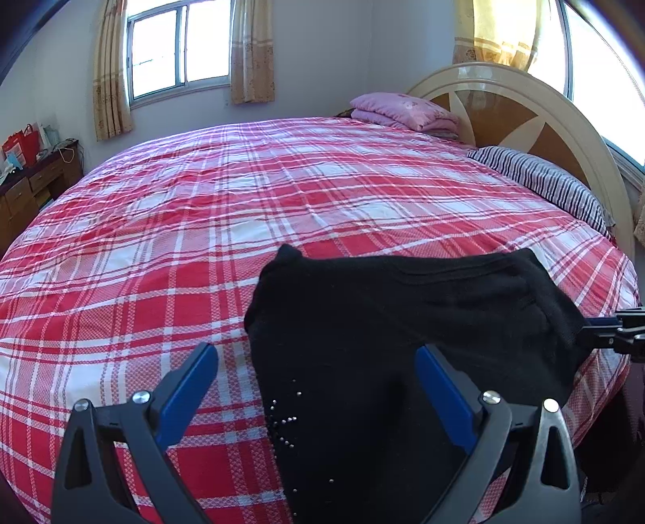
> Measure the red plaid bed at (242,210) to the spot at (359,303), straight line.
Around 23.7 cm.
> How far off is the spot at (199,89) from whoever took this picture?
The spot at (199,89) sits about 149.8 cm away.
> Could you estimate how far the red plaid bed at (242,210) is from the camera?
It's about 30.7 cm away.
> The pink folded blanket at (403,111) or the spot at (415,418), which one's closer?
The spot at (415,418) is nearer.
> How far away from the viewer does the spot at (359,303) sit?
Roughly 12.7 cm from the viewpoint.
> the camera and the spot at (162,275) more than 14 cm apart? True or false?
True
